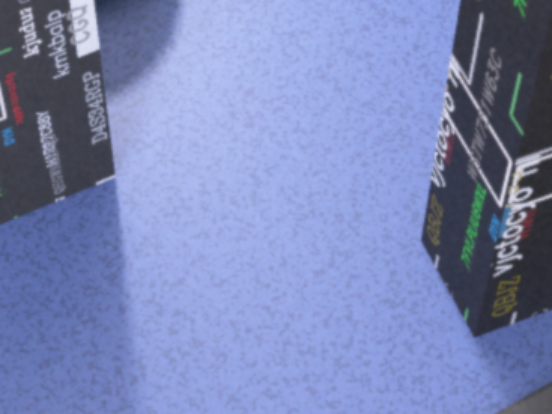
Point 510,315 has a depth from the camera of 0.520m.
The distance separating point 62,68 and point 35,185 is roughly 0.057m.
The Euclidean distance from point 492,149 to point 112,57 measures 0.186m.
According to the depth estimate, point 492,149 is 0.453m from the camera.
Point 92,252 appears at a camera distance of 0.540m.
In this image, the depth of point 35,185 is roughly 0.537m.
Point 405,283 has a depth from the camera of 0.535m.
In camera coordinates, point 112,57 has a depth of 0.587m.
